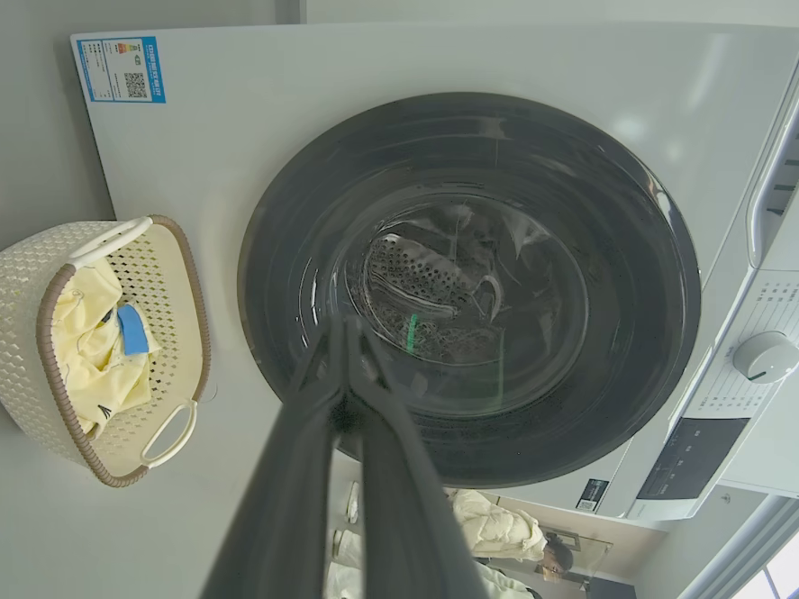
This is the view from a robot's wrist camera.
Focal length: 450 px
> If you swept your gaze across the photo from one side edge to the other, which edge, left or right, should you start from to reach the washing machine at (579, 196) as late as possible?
left
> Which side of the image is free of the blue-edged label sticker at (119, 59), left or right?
right
